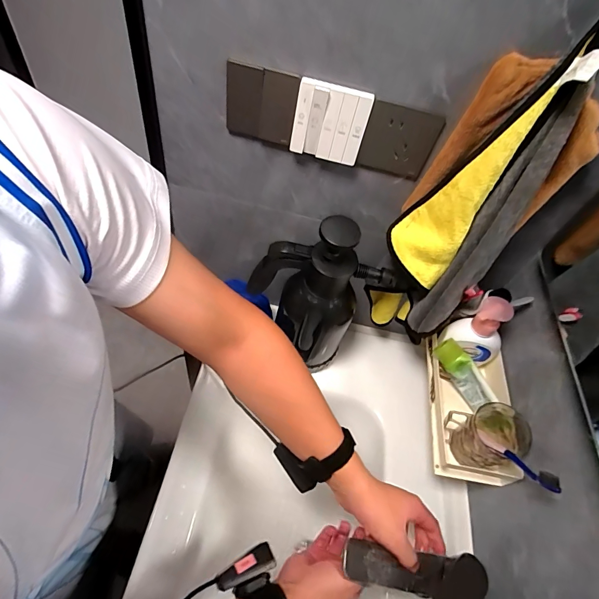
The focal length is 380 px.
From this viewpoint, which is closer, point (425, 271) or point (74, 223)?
point (74, 223)

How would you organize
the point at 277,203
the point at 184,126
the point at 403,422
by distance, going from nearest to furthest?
the point at 184,126 → the point at 277,203 → the point at 403,422

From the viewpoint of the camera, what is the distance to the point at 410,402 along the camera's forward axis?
2.303 feet

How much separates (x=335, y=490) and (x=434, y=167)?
0.41m

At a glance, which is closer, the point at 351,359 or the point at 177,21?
the point at 177,21

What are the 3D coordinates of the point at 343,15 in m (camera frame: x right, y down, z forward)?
(0.044, -0.282, 0.378)

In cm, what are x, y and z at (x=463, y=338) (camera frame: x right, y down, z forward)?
(25.3, 6.0, 58.6)

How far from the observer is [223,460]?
640 millimetres

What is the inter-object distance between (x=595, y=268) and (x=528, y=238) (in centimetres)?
9.4

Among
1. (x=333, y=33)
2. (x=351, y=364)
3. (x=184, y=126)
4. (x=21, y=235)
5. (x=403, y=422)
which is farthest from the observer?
(x=351, y=364)

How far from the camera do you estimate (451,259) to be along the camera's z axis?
504mm

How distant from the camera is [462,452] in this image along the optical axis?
0.56 meters

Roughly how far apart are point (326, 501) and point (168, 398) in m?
1.05

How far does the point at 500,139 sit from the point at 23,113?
41.5 cm

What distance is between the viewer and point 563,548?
0.43 m

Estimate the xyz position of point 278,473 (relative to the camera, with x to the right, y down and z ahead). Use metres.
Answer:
(-0.035, 0.293, 0.640)

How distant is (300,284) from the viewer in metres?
0.58

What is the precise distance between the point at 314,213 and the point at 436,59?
255 mm

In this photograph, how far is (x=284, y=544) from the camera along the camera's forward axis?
583mm

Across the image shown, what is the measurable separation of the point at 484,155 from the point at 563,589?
48.0 cm

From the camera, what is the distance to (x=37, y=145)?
22.1 centimetres

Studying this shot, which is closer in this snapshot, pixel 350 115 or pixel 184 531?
pixel 350 115

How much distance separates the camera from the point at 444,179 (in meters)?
0.47
